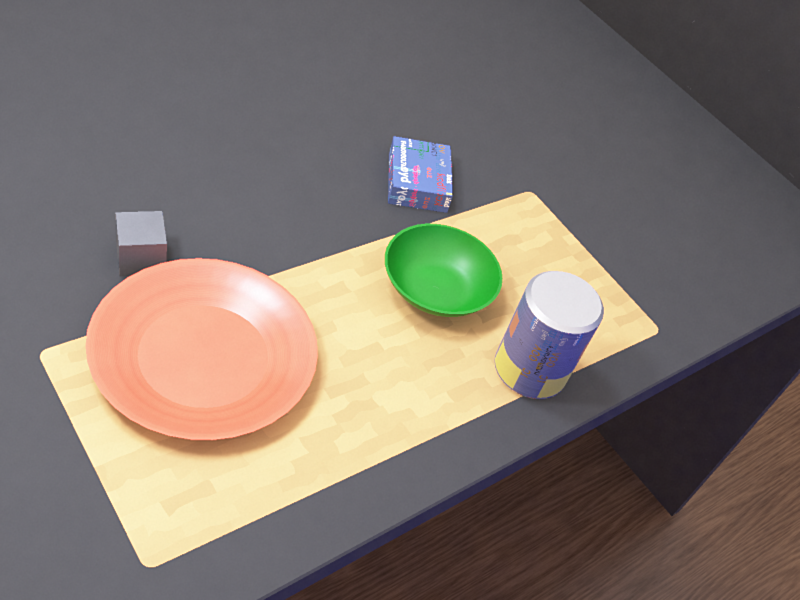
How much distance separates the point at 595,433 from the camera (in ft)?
5.67

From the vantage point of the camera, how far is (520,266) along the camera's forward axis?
1.04 m

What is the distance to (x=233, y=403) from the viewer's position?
2.769 feet

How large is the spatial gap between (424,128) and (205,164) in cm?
27.5

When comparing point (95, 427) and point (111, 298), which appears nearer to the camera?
point (95, 427)

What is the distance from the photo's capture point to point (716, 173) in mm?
1223

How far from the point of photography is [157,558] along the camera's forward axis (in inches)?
29.27

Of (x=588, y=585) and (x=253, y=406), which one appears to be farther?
(x=588, y=585)

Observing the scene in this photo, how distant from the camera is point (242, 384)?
860mm

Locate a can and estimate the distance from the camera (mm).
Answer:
(548, 334), 849 mm

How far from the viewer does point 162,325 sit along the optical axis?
88.4 cm

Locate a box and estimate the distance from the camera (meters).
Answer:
(420,175), 1.060 meters

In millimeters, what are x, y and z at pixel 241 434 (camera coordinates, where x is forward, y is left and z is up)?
(805, 133, -113)

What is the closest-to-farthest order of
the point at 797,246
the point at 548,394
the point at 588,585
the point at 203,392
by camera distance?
the point at 203,392 → the point at 548,394 → the point at 797,246 → the point at 588,585

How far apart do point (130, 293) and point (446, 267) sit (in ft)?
1.06

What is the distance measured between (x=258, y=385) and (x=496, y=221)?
0.36m

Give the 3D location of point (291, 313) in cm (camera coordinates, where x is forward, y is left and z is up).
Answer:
(90.6, 10.3, -1.3)

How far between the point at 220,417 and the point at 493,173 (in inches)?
18.73

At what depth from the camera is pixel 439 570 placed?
149.0cm
